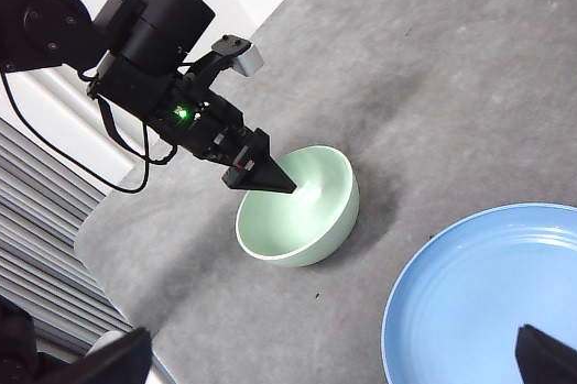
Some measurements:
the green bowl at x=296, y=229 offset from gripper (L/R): Left: 0.040 metres.
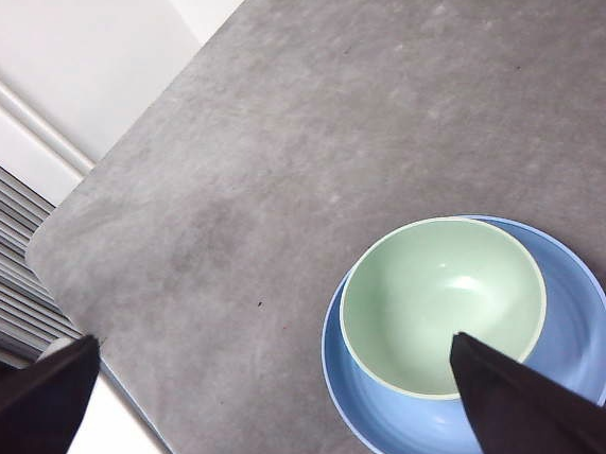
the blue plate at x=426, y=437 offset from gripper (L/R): Right: 0.103 metres.
